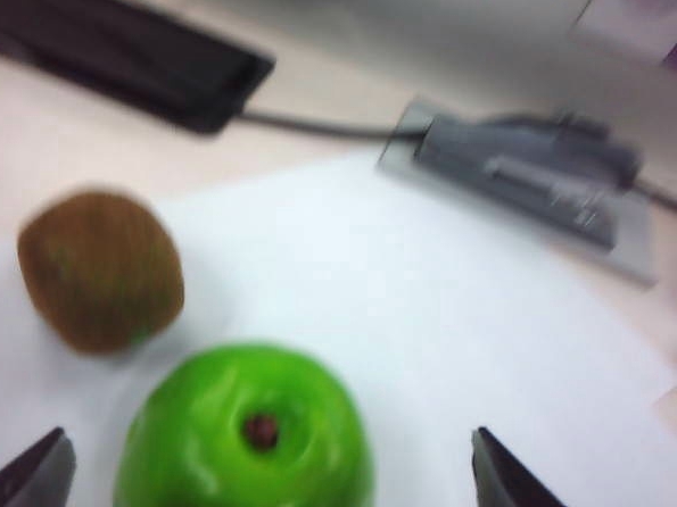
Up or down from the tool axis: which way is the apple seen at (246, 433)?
You'd move down.
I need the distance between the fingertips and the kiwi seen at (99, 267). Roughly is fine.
The gap is 12 cm.
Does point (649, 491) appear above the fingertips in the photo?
No.
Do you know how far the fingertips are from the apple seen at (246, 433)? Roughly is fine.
The apple seen at (246, 433) is 4 cm away.
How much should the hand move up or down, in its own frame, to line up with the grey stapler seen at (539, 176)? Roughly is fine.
Go 6 cm down.
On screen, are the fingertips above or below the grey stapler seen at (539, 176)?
The fingertips appear below the grey stapler seen at (539, 176) in the photo.
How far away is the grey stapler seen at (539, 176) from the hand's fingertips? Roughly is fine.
Close to 28 cm.
